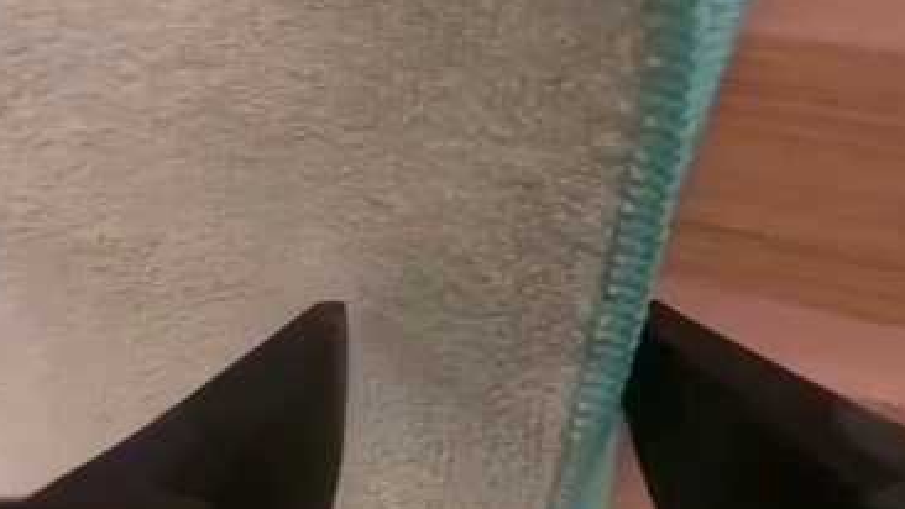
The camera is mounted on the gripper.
The arm brings its fingertips to the light green towel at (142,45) by translating the gripper 4.9cm left, 3.6cm up and 1.5cm forward.
